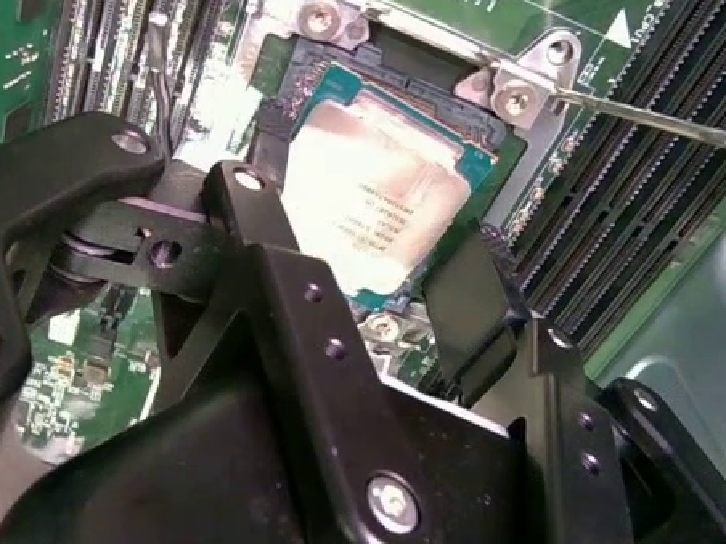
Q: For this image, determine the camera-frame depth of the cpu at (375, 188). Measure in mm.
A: 147
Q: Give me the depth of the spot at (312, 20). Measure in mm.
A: 132
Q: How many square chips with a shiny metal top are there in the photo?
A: There is one square chip with a shiny metal top.
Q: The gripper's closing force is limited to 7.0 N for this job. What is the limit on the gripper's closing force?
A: 7.0 N
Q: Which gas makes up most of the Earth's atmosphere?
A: Nitrogen
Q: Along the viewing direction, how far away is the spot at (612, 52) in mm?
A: 140
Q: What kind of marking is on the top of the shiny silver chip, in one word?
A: Text
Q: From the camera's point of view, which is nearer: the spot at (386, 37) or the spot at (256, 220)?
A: spot at (256, 220)
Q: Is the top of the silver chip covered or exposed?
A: The top of the silver chip is exposed.
